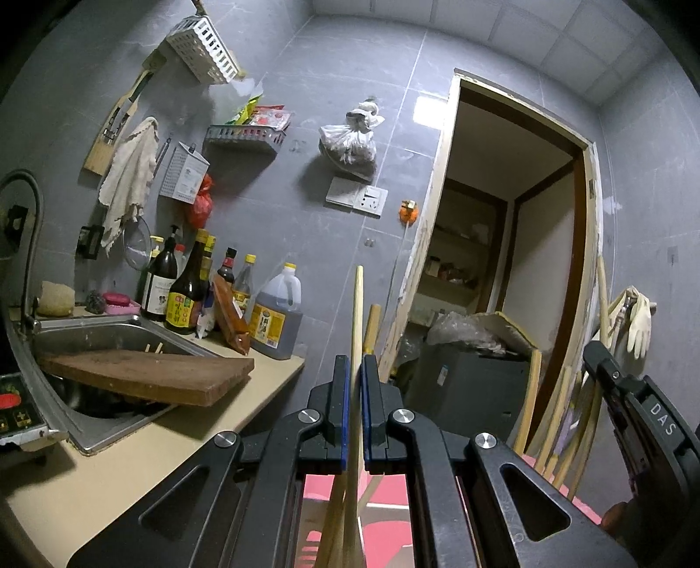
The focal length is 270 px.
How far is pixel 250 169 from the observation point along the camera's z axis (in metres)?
0.785

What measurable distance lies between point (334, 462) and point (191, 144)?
927mm

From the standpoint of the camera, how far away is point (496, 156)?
1.609m

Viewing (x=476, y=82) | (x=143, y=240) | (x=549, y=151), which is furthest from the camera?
(x=549, y=151)

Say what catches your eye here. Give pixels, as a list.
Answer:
- thin pale wooden stick [358,315]

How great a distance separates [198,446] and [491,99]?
1.415 meters

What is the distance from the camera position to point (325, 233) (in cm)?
77.0

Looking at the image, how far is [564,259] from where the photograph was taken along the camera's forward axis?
1101mm

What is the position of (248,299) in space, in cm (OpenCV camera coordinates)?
(-30.8, 1.3, 76.2)

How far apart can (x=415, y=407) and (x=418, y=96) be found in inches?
59.51

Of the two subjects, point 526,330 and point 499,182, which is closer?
point 526,330

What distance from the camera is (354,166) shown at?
2.343 ft

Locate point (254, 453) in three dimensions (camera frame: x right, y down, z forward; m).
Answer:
(-0.029, 0.047, 0.066)

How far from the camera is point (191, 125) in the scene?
0.598 meters

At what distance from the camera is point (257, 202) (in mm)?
782

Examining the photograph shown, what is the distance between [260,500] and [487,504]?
0.174ft

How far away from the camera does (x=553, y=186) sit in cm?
127.3
